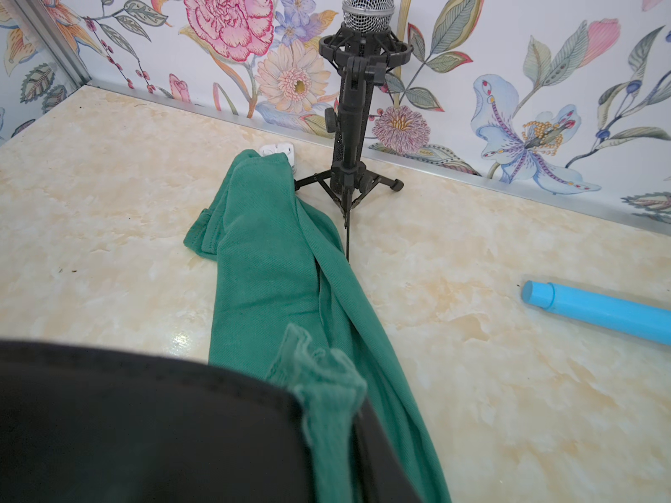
From where this photo was taken, how far away is point column 70, row 305 in mm?

about 332 millimeters

how far away is point column 180, row 101 from the camera in this shot
(in mm)

about 554 millimeters

Is point column 321, row 159 set back farther from the camera than point column 568, row 349?

yes

Is point column 574, row 447 nearer to the camera than point column 14, row 301, or the other way round?

point column 574, row 447

Using depth, how far is point column 321, row 159 from point column 568, row 349 in mm?

about 391 millimeters

From where this photo was taken, how far away is point column 120, row 337 in mm?

about 316 millimeters

Tell me the distance between point column 14, row 301 and point column 120, row 337. (in mm)

about 159 millimeters

